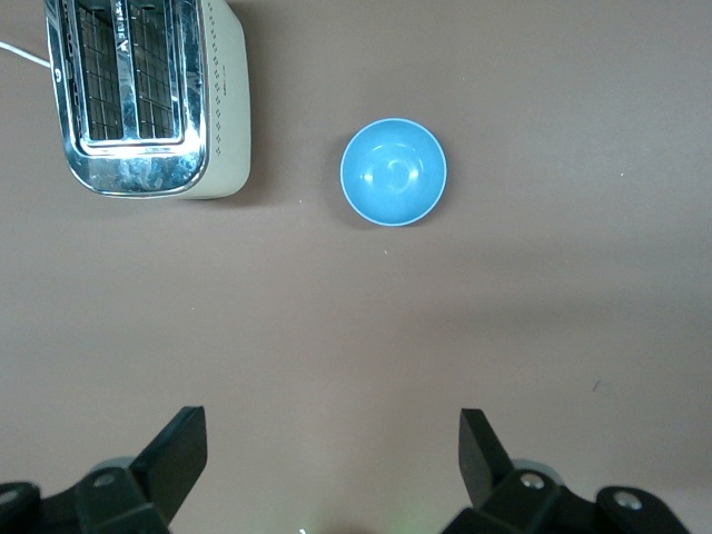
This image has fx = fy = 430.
[request] Can you estimate how wide the blue bowl actually is in mm? Leave out the unit.
[reply] 137
[request] Could you estimate how far the blue bowl is from the camera in mm? Leave out the unit.
[reply] 580
